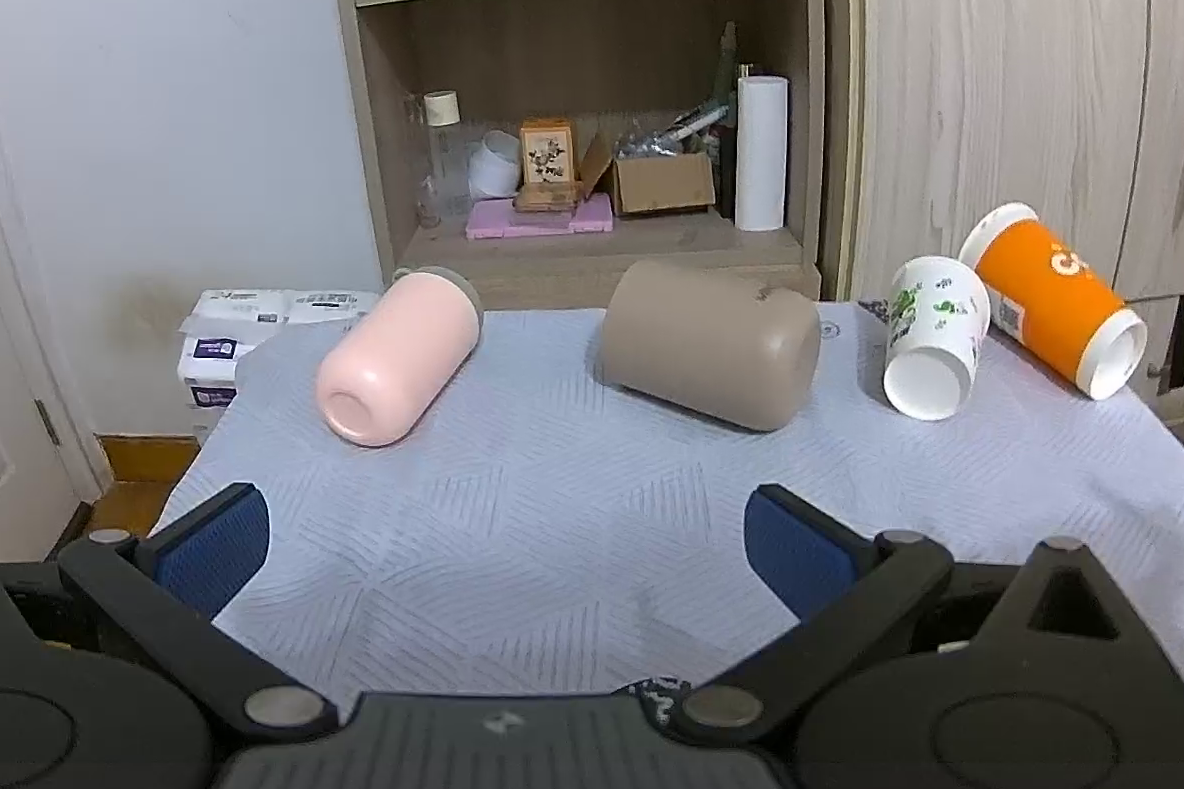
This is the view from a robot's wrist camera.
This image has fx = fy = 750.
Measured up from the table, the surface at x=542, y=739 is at 7.2 inches.
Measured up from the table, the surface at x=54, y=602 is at 7.0 inches.
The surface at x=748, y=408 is 0.9 inches above the table.
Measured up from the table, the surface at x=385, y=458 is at 0.0 inches.
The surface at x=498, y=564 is 0.0 inches above the table.
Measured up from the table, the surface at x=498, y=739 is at 7.2 inches.
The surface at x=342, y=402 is 1.4 inches above the table.
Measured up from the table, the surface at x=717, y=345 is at 2.1 inches.
